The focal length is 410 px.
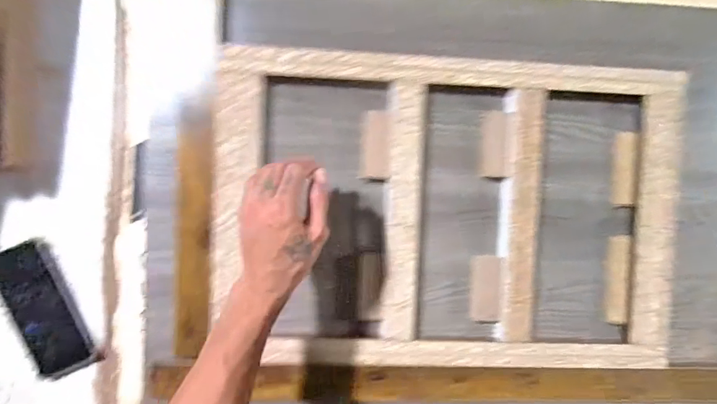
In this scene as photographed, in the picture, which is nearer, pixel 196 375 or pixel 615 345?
pixel 196 375

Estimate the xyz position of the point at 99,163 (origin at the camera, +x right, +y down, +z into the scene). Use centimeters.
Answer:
(-31.2, -4.6, 49.7)

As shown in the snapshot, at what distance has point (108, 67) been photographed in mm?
493

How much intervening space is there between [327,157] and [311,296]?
170mm

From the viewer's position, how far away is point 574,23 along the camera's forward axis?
55.1cm

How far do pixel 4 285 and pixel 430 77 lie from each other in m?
0.561

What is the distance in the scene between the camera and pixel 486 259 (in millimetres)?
520

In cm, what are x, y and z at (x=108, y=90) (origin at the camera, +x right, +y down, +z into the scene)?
(-30.2, -13.5, 49.5)

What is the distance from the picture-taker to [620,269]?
0.521 meters

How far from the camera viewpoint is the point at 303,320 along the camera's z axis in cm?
49.7

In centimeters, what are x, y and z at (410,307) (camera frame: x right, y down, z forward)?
(6.3, 12.9, 50.2)

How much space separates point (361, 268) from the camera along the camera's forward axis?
50.3 centimetres

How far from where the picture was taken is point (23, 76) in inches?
17.83

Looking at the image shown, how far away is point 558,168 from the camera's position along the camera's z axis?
53.1 centimetres

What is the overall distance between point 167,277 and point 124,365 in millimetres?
120

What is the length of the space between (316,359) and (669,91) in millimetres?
532

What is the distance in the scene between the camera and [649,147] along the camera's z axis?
507mm

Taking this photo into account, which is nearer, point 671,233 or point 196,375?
point 196,375

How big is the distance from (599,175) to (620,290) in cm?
14.8

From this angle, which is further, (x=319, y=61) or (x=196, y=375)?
(x=319, y=61)

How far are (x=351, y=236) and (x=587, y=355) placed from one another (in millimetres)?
335
